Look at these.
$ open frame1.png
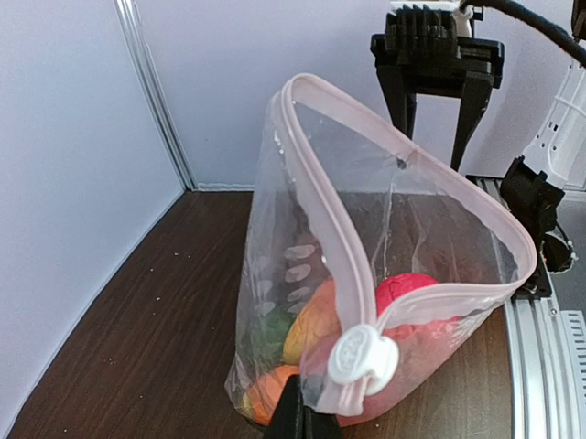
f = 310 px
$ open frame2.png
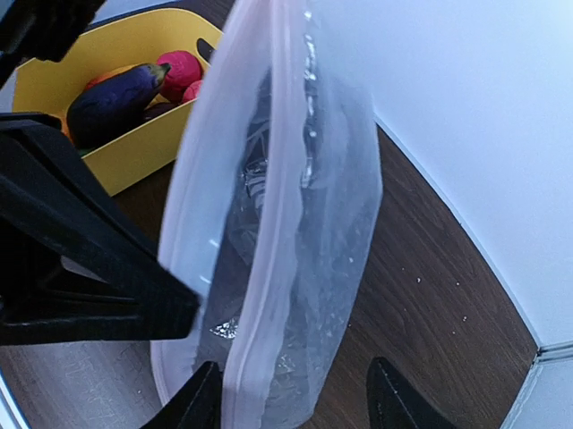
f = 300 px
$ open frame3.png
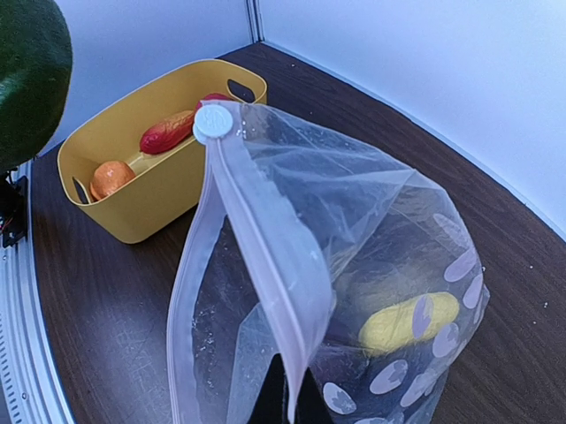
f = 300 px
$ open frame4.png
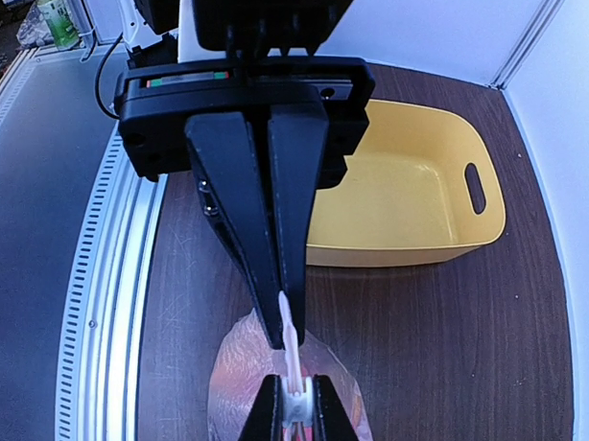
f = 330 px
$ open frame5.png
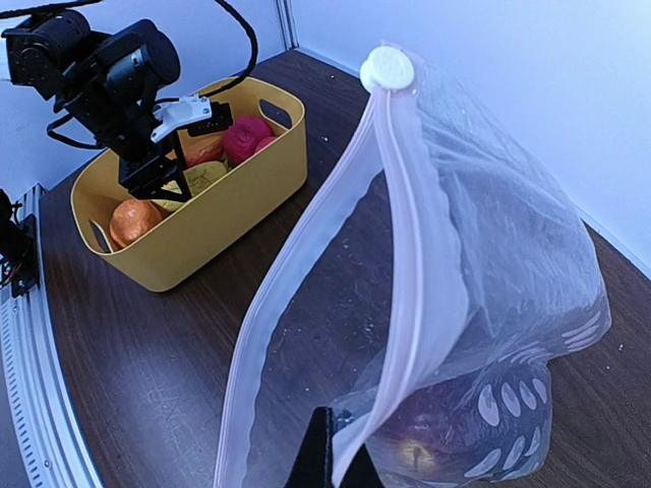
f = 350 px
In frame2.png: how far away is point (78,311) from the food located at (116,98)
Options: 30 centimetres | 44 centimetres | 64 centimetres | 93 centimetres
30 centimetres

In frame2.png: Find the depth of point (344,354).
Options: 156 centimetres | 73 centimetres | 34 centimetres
34 centimetres

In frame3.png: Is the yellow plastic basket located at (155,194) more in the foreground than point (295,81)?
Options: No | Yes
Yes

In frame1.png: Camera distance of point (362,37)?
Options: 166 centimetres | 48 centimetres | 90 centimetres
48 centimetres

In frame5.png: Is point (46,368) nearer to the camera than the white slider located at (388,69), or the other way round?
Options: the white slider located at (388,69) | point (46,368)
the white slider located at (388,69)

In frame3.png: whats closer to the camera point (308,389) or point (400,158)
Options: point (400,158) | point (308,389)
point (308,389)

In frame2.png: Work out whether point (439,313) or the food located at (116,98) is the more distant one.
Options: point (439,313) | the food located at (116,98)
point (439,313)

